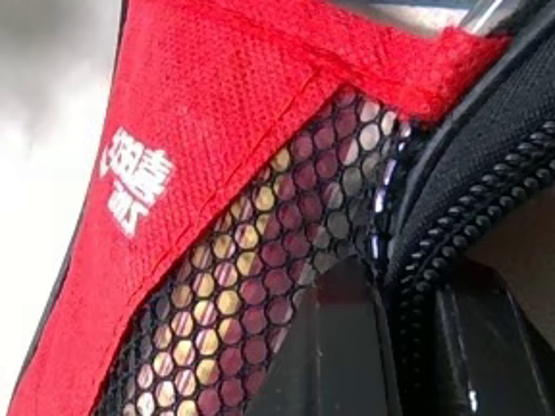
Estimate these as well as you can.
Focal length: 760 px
So how far away from us is pixel <37, 89> in this picture?
A. 262 mm
B. 147 mm
C. 82 mm
A.
Is pixel <184, 201> more than 50 mm from where the picture was taken?
A. Yes
B. No
A.
Seen from the camera, which is farther off, pixel <49, 116> or pixel <160, 122>?
A. pixel <160, 122>
B. pixel <49, 116>
B.
